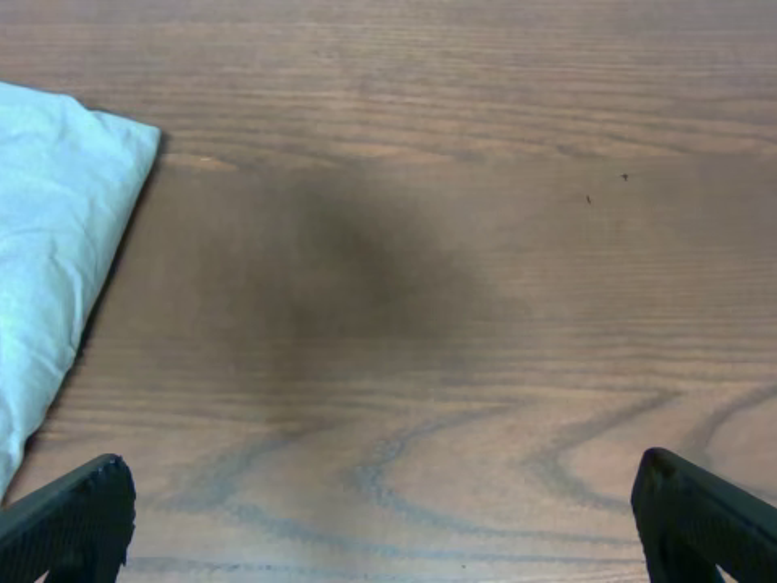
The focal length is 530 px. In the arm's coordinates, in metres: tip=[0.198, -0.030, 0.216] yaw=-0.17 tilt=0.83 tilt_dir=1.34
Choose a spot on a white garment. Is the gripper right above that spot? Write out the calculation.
White garment: pixel (0, 172)
Going straight down, the gripper lands at: (342, 491)
Gap right in the image ≈ -0.205 m
Gap up in the image ≈ 0.172 m
Image right, in the arm's axes = (cos(yaw), sin(yaw)) = (cos(-0.17), sin(-0.17)) = (0.986, -0.169)
Image up, in the arm's axes = (-sin(yaw), cos(yaw)) = (0.169, 0.986)
Move = gap right × image right + gap up × image up = -0.205 × (0.986, -0.169) + 0.172 × (0.169, 0.986) = (-0.173, 0.204) m
Target = tip + move = (0.198, -0.030) + (-0.173, 0.204) = (0.025, 0.174) m
Distance to move = √((-0.173)² + 0.204²) = 0.267 m
Lined up (within 0.02 m)? 0.267 ≥ 0.02, so no
